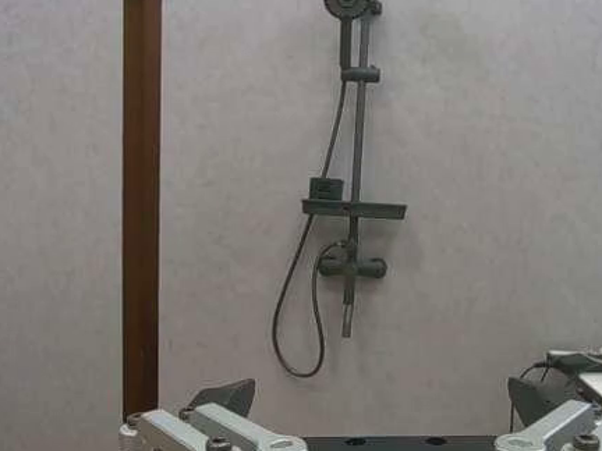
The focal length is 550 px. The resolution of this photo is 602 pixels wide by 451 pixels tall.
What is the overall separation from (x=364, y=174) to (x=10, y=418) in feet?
4.255

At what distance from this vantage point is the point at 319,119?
1557mm

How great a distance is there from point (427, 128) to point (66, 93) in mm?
1029

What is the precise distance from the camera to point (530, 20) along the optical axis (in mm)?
1472

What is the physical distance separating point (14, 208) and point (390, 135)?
1.114 meters

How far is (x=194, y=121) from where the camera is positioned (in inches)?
63.26

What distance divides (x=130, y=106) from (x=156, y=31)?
112mm

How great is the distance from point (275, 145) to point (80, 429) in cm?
103.5

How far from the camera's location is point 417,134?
1.522 metres

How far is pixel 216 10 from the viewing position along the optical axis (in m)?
1.590

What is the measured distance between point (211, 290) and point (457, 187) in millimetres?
762

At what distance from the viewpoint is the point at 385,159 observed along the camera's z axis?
1537 mm

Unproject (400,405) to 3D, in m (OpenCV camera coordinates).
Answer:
(0.289, 0.524, 1.546)

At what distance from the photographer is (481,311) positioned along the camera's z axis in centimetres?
150.9

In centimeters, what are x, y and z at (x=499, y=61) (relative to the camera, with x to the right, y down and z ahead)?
(54.4, -44.8, 148.7)

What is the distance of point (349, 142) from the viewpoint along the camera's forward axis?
154.8cm

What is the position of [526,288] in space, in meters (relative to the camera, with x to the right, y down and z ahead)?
(0.635, 0.178, 1.490)

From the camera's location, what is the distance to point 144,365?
808 millimetres
